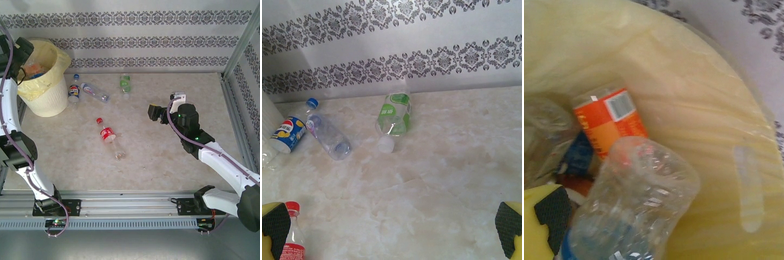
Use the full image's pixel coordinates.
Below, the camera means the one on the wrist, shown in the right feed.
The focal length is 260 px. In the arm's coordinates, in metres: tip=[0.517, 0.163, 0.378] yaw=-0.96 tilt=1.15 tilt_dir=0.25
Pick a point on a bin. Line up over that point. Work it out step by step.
Bin: pixel (704, 110)
Spot straight below the gripper: (582, 230)
Gap right in the image ≈ 0.095 m
Gap up in the image ≈ 0.125 m
Image right, in the arm's axes = (cos(yaw), sin(yaw)) = (cos(-0.96), sin(-0.96)) = (0.574, -0.819)
Image up, in the arm's axes = (-sin(yaw), cos(yaw)) = (0.819, 0.574)
Move = gap right * image right + gap up * image up = 0.095 * (0.574, -0.819) + 0.125 * (0.819, 0.574) = (0.157, -0.006) m
New position = tip + move = (0.517, 0.163) + (0.157, -0.006) = (0.674, 0.157) m
Length of the move = sqrt(0.157^2 + (-0.006)^2) = 0.157 m
Lined up already (within 0.02 m)? 0.157 >= 0.02, so no
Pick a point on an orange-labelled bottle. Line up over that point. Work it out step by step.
Orange-labelled bottle: pixel (609, 120)
Spot straight below the gripper: (582, 230)
Gap right in the image ≈ 0.010 m
Gap up in the image ≈ 0.104 m
Image right, in the arm's axes = (cos(yaw), sin(yaw)) = (cos(-0.96), sin(-0.96)) = (0.574, -0.819)
Image up, in the arm's axes = (-sin(yaw), cos(yaw)) = (0.819, 0.574)
Move = gap right * image right + gap up * image up = 0.010 * (0.574, -0.819) + 0.104 * (0.819, 0.574) = (0.091, 0.052) m
New position = tip + move = (0.517, 0.163) + (0.091, 0.052) = (0.608, 0.215) m
Length of the move = sqrt(0.091^2 + 0.052^2) = 0.105 m
Lined up already (within 0.02 m)? 0.105 >= 0.02, so no
